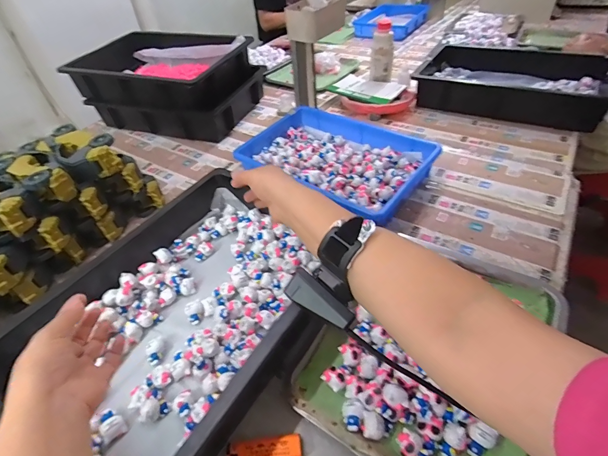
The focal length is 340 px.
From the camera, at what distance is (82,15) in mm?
1499

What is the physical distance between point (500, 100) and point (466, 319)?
77.9 cm

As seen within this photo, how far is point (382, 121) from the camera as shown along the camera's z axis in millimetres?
903

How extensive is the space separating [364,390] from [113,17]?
6.417ft

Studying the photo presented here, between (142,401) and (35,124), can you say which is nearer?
(142,401)

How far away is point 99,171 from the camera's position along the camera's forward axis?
1.909ft

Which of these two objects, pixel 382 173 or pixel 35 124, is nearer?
pixel 382 173

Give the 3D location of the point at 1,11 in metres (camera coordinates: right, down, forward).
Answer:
(-1.305, -0.935, 1.364)

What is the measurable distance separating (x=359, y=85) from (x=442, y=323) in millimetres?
869

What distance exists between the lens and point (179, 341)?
1.576ft

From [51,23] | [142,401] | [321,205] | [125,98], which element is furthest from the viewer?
[51,23]

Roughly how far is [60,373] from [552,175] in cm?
78.0

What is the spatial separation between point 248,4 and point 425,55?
1.301 m

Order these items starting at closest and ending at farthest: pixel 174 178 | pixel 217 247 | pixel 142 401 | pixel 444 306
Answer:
pixel 444 306, pixel 142 401, pixel 217 247, pixel 174 178

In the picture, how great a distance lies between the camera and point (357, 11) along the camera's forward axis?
1.654 m

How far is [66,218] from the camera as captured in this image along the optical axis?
22.71 inches

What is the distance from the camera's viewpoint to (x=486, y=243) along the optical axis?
56.2 cm

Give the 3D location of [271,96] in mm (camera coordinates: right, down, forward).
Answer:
(-106, -424, 1070)

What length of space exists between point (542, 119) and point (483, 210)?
0.399m

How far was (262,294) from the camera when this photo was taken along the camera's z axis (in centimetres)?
50.4

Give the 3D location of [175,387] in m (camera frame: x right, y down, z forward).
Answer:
(-0.161, 0.197, 0.438)

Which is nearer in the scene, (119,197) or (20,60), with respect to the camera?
(119,197)

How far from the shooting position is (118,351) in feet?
1.130
